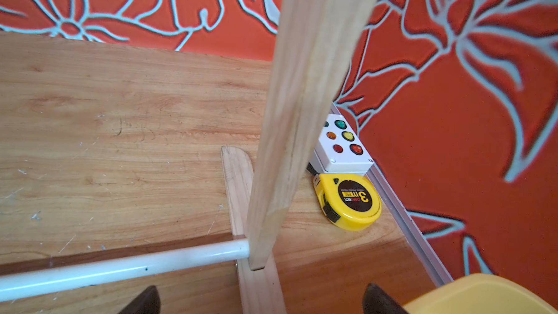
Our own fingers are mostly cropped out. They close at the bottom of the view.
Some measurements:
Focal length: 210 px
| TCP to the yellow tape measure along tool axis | 4.5 inches |
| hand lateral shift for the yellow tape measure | 3.2 inches to the right |
